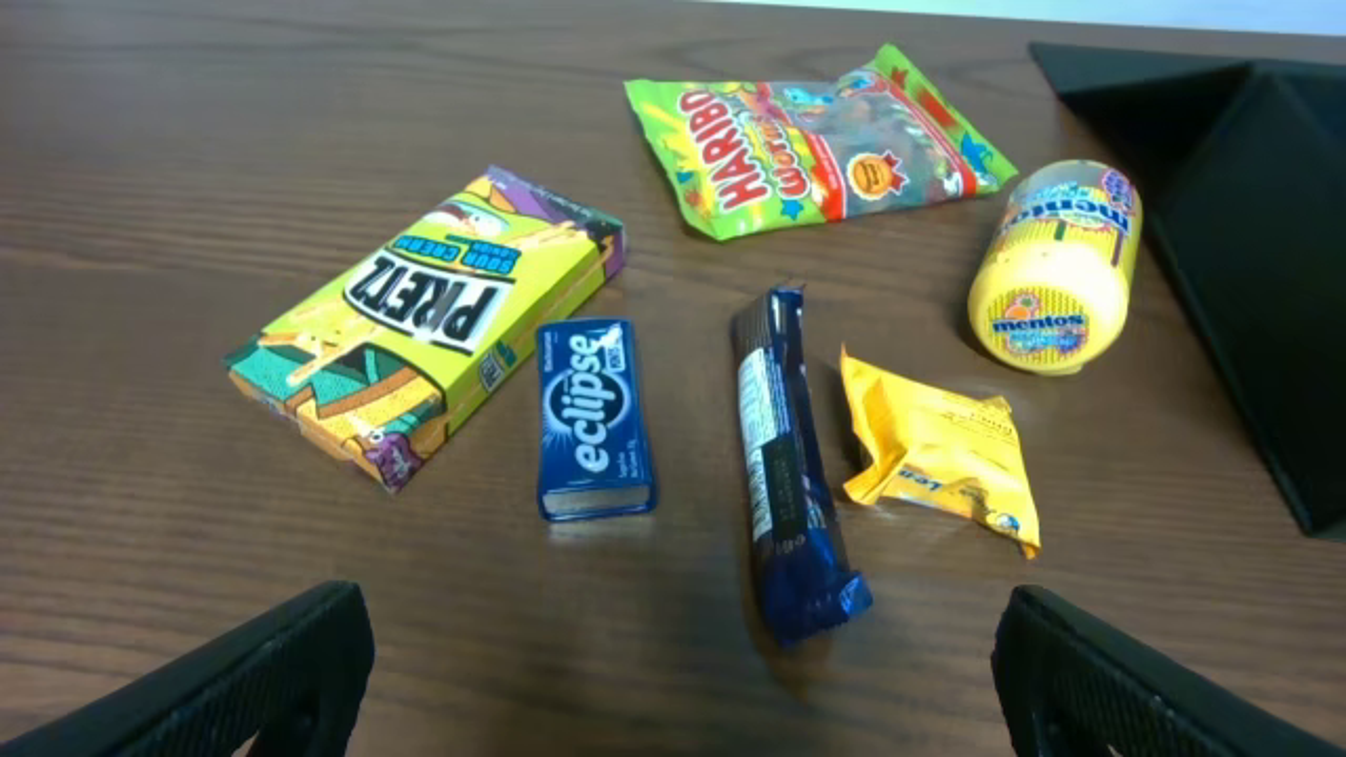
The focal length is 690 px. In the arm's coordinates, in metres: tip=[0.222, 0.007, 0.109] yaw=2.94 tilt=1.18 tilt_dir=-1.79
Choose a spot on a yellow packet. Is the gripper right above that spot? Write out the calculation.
Yellow packet: at (936, 434)
Going straight down, the gripper lands: below the image
Gap right in the image ~ 0.088 m
Gap up in the image ~ 0.098 m
Image right, in the arm's axes = (cos(yaw), sin(yaw)) = (cos(2.94), sin(2.94)) = (-0.980, 0.200)
Image up, in the arm's axes = (-sin(yaw), cos(yaw)) = (-0.200, -0.980)
Move = gap right * image right + gap up * image up = 0.088 * (-0.980, 0.200) + 0.098 * (-0.200, -0.980) = (-0.106, -0.078) m
Goal = tip + move = (0.222, 0.007) + (-0.106, -0.078) = (0.116, -0.071) m
Length of the move = sqrt((-0.106)**2 + (-0.078)**2) = 0.132 m
Lined up (within 0.02 m)? 0.132 >= 0.02, so no
